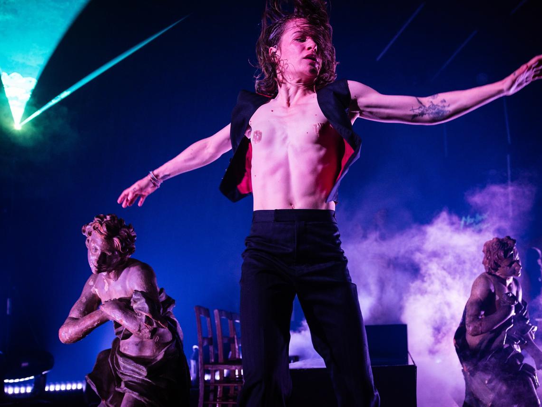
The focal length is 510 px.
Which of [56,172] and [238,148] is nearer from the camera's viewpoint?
[238,148]

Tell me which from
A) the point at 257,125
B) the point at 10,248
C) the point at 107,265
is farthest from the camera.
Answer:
the point at 10,248

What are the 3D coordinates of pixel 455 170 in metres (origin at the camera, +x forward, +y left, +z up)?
(7.45, -2.70, 0.48)

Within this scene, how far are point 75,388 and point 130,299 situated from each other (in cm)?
498

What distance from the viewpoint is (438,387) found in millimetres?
6181

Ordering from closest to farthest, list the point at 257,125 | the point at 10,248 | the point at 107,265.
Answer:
1. the point at 257,125
2. the point at 107,265
3. the point at 10,248

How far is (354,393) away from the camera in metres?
1.90

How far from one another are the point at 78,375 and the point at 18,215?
7.69 feet

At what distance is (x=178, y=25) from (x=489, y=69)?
4.71 metres

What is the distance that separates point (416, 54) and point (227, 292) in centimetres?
458

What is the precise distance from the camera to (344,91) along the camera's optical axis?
2223 millimetres

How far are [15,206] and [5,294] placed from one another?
1.20m

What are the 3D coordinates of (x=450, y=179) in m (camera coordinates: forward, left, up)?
(7.45, -2.63, 0.34)

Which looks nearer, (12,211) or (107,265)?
(107,265)

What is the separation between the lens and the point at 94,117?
7.47 m

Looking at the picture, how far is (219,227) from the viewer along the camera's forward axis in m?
7.73

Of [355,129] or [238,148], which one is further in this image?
[355,129]

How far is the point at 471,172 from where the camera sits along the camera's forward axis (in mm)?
7380

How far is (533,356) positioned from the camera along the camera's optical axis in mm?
4200

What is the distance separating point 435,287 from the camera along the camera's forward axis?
287 inches

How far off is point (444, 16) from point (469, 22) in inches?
15.1

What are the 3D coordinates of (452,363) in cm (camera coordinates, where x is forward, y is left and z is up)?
(690, -246, -216)

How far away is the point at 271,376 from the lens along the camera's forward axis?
1.85m
